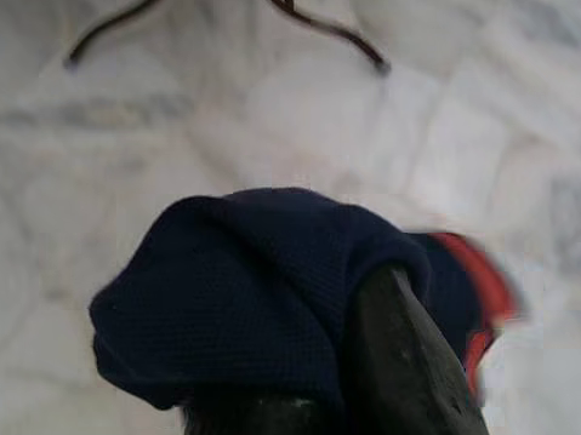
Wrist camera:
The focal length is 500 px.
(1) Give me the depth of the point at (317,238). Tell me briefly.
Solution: About 7.0 centimetres from the camera.
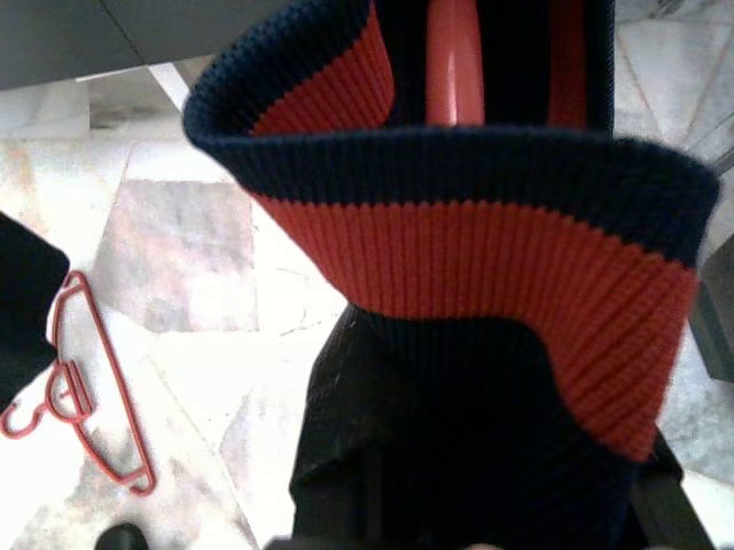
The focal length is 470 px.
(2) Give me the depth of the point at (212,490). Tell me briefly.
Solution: About 61.4 centimetres from the camera.
